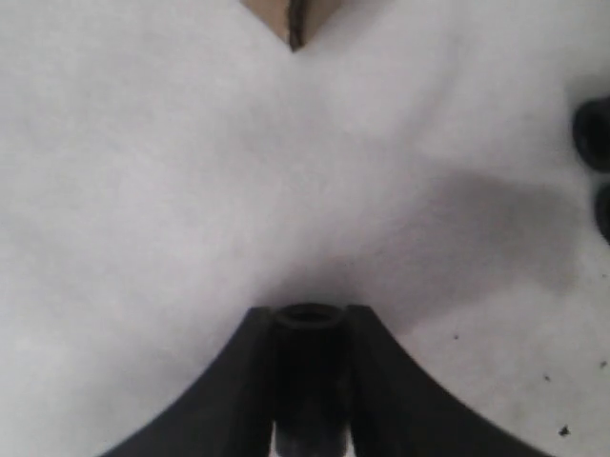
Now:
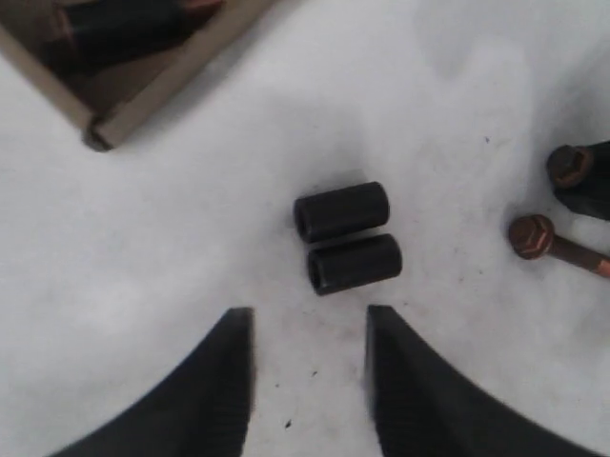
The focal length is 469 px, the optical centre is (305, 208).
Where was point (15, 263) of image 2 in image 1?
[227, 179]
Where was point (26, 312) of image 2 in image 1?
[240, 241]
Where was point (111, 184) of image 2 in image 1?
[340, 76]
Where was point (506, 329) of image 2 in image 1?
out of view
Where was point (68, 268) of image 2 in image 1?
[287, 189]
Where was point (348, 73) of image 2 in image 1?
out of view
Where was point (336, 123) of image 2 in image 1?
out of view
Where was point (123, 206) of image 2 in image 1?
[354, 106]
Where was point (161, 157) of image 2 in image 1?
[405, 36]
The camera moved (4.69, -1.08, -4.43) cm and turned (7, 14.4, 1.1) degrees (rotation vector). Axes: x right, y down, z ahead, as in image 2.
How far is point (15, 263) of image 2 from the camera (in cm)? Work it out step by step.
Match in image 1: (227, 179)
Lens distortion: small
Without the rotation = (227, 179) rotated by (-7, -14.4, -1.1) degrees = (98, 239)
Shift in x = 98 − 15 = 83 px
Pixels from centre = 98 − 305 = -207 px
Depth = (focal length × move right − pixels from centre × move ahead) ÷ shift = (469 × 4.69 − (-207) × (-4.43)) ÷ 83 = (2199.61 − 917.01) ÷ 83 = 1282.6 ÷ 83 = 15.5 cm
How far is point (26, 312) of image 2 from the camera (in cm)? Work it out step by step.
Match in image 1: (240, 241)
Lens distortion: small
Without the rotation = (240, 241) rotated by (-7, -14.4, -1.1) degrees = (112, 307)
Shift in x = 112 − 26 = 86 px
Pixels from centre = 112 − 305 = -193 px
Depth = (focal length × move right − pixels from centre × move ahead) ÷ shift = (469 × 4.69 − (-193) × (-4.43)) ÷ 86 = (2199.61 − 854.99) ÷ 86 = 1344.62 ÷ 86 = 15.6 cm
